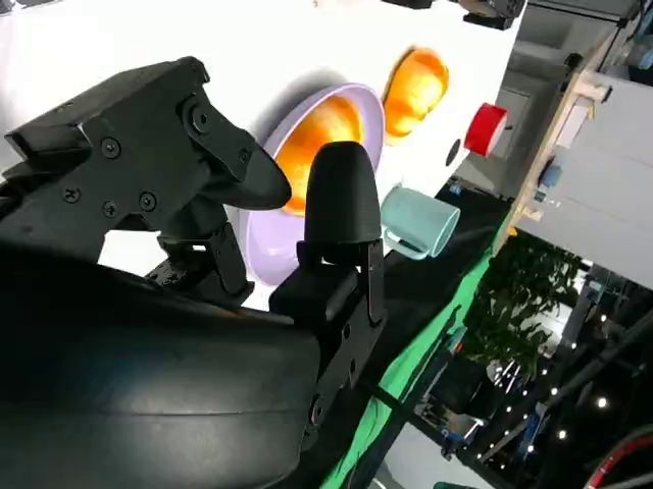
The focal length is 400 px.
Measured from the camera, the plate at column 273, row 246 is 0.4 meters away.
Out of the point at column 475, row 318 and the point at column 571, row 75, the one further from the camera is the point at column 475, row 318.
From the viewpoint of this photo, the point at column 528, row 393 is 4.5 meters away.
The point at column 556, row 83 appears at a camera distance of 1.9 meters.
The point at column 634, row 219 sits 2.2 meters from the camera.
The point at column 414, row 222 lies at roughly 0.6 meters from the camera.
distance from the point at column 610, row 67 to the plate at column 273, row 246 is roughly 2.3 meters
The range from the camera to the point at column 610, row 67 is 1.9 meters.
